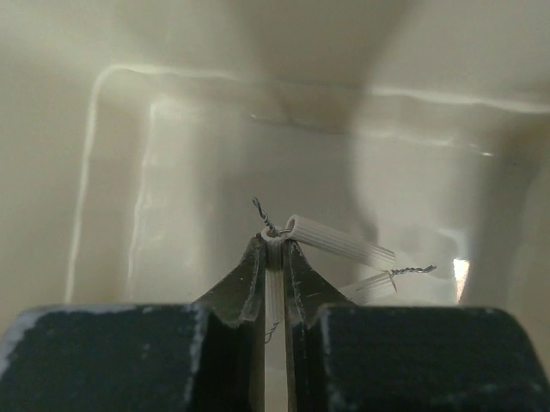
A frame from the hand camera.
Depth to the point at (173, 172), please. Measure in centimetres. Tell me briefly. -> The distance from the camera to the point at (173, 172) is 23.1 centimetres.
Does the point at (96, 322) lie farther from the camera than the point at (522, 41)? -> nope
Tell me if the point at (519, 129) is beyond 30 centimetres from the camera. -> nope
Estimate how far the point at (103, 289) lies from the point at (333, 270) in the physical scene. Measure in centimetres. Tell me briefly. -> The distance separating the point at (333, 270) and the point at (103, 289) is roughly 15.7 centimetres.
